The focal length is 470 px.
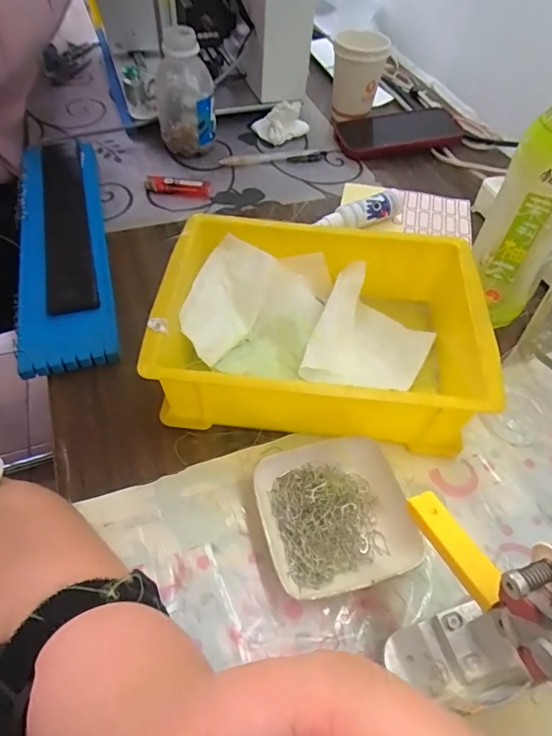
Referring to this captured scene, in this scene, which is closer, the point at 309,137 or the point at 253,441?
the point at 253,441

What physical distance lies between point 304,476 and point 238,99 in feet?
1.78

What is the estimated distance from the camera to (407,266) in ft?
1.38

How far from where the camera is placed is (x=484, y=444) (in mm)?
366

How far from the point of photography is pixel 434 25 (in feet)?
3.08

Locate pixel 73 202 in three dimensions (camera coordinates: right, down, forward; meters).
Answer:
(-0.218, -0.178, 0.507)

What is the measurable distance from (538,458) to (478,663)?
0.556 ft

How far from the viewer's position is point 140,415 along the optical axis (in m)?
0.37

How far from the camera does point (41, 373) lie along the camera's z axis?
1.240 feet

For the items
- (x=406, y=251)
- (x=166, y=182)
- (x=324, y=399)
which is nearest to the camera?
(x=324, y=399)

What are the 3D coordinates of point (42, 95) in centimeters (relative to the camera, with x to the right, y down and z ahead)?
(-32.6, -38.1, 66.0)

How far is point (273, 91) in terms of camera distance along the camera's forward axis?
0.63 m

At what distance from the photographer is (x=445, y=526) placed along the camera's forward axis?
0.23 m

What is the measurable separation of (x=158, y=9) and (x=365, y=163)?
0.30 m

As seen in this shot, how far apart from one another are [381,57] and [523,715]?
2.189 feet

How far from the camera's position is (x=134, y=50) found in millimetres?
690

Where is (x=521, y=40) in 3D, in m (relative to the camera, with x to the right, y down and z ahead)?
(0.507, -0.677, 0.975)

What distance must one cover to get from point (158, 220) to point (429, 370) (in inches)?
12.76

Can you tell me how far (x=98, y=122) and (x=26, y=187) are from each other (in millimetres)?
154

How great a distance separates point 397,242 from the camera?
40.2 centimetres

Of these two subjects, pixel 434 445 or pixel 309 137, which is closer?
pixel 434 445

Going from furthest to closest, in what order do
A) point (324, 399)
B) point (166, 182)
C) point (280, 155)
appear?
1. point (280, 155)
2. point (166, 182)
3. point (324, 399)

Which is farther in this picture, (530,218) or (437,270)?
(437,270)
